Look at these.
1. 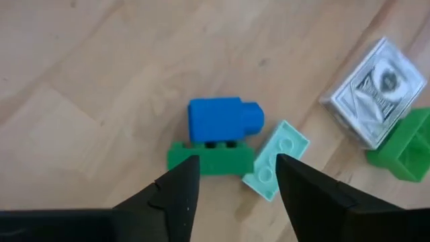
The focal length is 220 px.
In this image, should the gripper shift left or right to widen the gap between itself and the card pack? left
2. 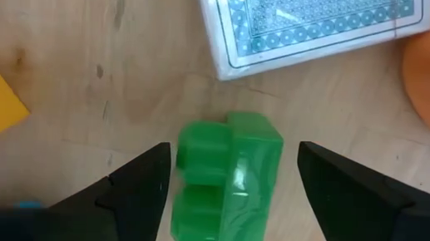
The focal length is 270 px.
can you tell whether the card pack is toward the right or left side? right
